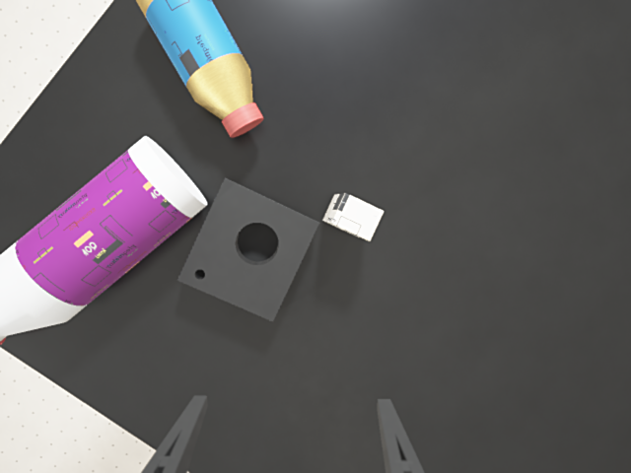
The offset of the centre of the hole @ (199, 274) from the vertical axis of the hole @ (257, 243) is 5.1 cm.
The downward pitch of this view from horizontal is 83°.
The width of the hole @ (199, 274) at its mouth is 0.8 cm.
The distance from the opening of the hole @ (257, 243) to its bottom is 2.3 cm.
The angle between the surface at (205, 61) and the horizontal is 7°.
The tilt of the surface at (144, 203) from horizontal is 15°.
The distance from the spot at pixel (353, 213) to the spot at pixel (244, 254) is 10.5 cm.
